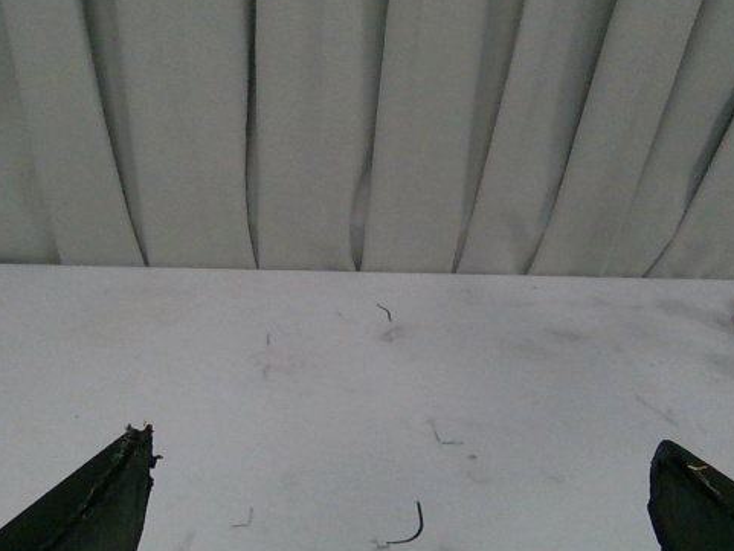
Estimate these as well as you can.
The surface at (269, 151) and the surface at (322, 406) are 26.4 cm apart.
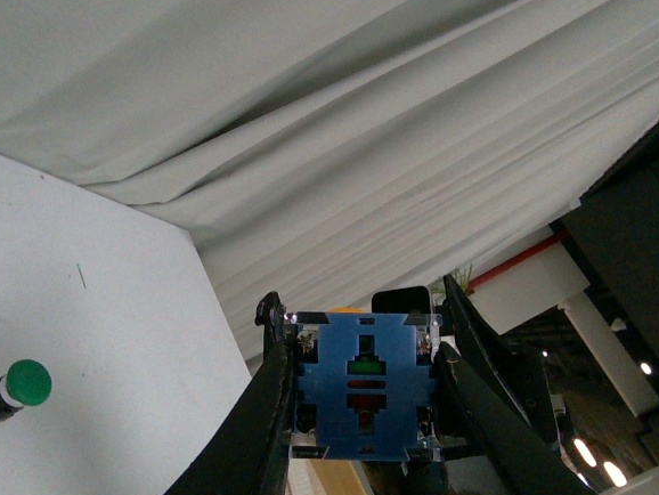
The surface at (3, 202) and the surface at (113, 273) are 17.9 cm apart.
